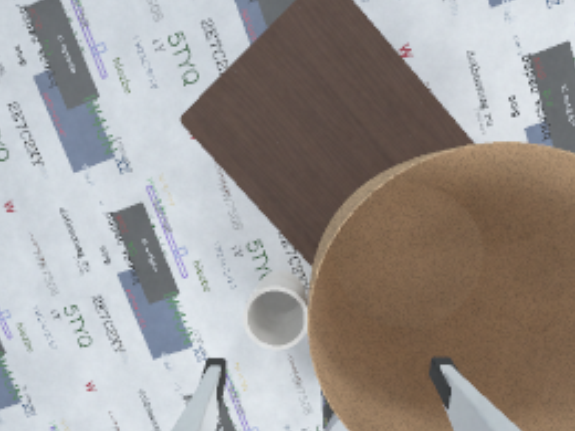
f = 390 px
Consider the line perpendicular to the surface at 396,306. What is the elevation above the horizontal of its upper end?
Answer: ~90 deg
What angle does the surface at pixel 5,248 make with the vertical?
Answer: ~90 deg
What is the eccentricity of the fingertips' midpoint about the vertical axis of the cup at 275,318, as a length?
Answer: ~0.073 metres
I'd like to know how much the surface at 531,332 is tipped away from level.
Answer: ~80 deg
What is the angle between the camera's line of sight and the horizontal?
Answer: ~83 deg
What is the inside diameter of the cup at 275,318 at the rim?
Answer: ~0.060 metres
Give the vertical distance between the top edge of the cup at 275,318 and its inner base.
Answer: ~0.084 metres
